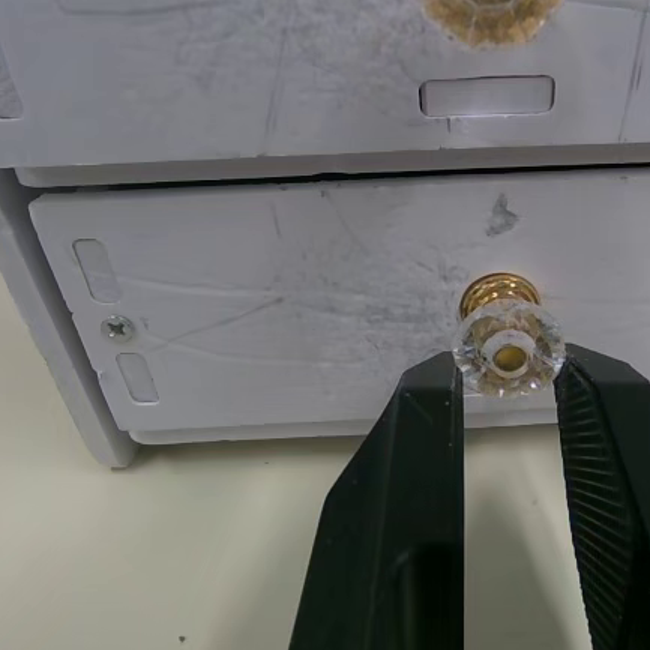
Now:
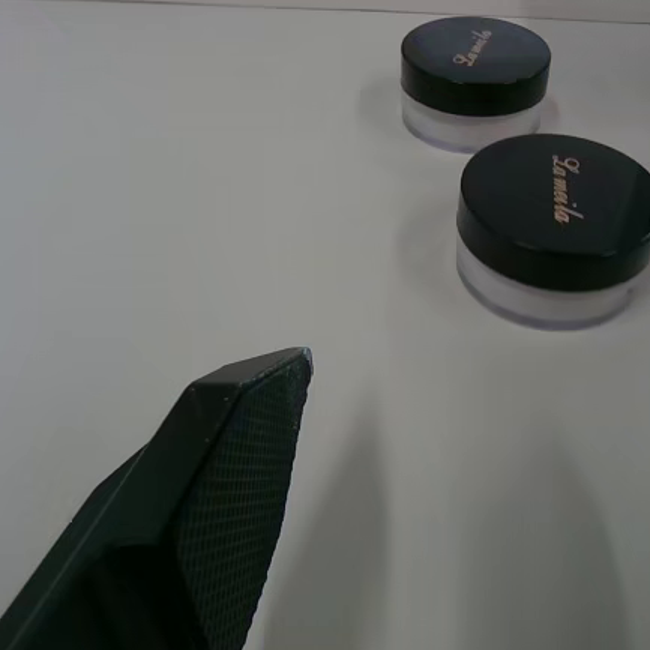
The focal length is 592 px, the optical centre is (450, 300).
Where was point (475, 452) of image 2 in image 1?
out of view
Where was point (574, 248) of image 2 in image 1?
out of view
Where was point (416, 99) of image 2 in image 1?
out of view
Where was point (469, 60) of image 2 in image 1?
out of view
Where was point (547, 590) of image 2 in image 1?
out of view
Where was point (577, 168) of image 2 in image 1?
out of view
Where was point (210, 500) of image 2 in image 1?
on the gripper
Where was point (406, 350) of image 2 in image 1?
out of view
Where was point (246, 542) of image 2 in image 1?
on the gripper
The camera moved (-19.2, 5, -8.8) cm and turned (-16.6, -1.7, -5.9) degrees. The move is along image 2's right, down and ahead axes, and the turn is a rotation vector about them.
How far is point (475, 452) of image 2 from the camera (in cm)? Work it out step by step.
Match in image 1: out of view, so can't triangulate
Depth by eye ~ 12.7 cm
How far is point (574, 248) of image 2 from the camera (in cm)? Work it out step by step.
Match in image 1: out of view, so can't triangulate
Depth by eye ~ 13.6 cm
